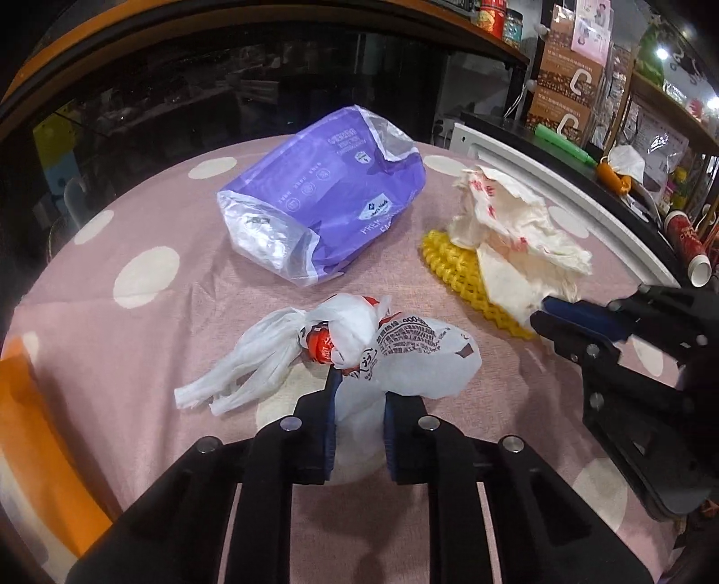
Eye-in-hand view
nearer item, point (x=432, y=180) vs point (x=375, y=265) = point (x=375, y=265)
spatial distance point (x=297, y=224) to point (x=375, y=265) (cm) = 6.5
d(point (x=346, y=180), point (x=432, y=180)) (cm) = 16.2
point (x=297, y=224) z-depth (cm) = 16.1
